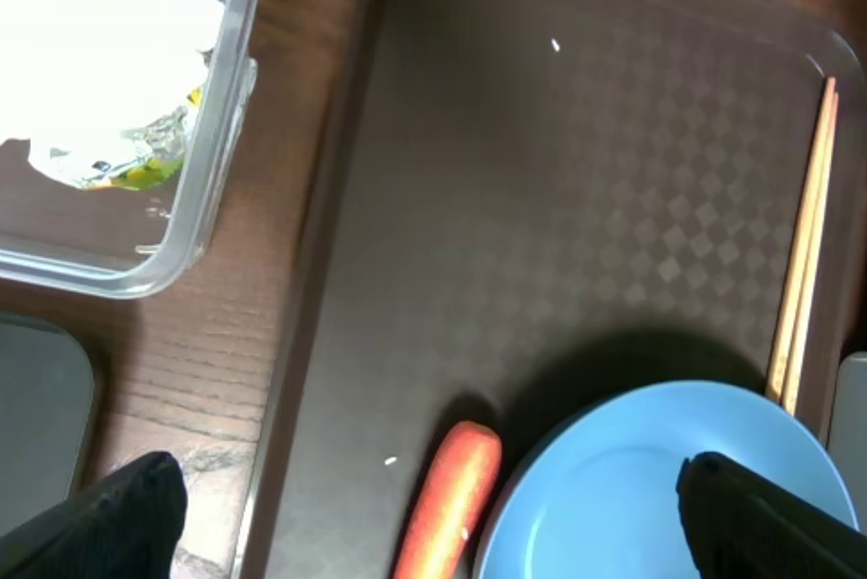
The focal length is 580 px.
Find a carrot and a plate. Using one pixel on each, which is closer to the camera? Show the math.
Carrot: pixel (464, 465), depth ≈ 26.3 cm
Plate: pixel (584, 540), depth ≈ 30.0 cm
Comparison: 26.3 < 30.0
Closer: carrot
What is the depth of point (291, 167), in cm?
27.7
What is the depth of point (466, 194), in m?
0.294
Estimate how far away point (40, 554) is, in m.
0.062
